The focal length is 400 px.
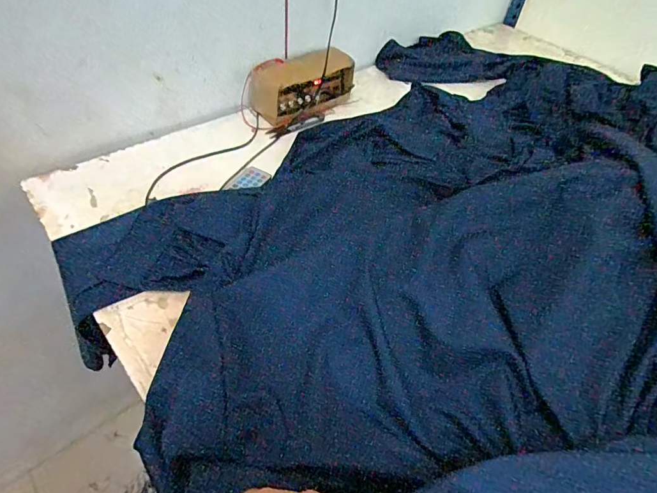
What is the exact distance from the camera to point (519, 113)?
0.716m

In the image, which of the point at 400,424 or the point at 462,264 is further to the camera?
the point at 462,264

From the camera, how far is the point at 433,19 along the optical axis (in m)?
0.938

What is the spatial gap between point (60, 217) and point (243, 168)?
9.97 inches

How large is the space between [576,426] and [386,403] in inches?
6.68

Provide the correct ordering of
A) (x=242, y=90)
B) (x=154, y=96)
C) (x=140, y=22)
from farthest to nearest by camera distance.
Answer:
(x=242, y=90) → (x=154, y=96) → (x=140, y=22)

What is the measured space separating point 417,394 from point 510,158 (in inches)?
14.91

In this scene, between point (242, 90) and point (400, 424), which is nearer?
point (400, 424)

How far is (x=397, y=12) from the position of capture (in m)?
0.857

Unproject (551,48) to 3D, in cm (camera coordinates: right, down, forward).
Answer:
(57.0, -50.7, 103.6)

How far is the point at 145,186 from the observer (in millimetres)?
577

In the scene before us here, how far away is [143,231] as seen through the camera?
0.507 m

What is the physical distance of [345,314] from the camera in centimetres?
43.2

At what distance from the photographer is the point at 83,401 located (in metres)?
0.986

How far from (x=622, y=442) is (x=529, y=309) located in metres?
0.138

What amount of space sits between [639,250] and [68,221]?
682mm

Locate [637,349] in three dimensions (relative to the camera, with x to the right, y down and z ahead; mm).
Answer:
(300, 100, 392)

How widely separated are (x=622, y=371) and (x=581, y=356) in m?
0.035

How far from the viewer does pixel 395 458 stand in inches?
14.45

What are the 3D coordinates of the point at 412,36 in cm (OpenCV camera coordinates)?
(19.1, -47.6, 91.6)

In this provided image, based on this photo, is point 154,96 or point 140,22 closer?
point 140,22

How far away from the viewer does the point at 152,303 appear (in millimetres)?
462

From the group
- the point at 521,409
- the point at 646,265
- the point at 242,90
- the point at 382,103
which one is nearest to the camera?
the point at 521,409
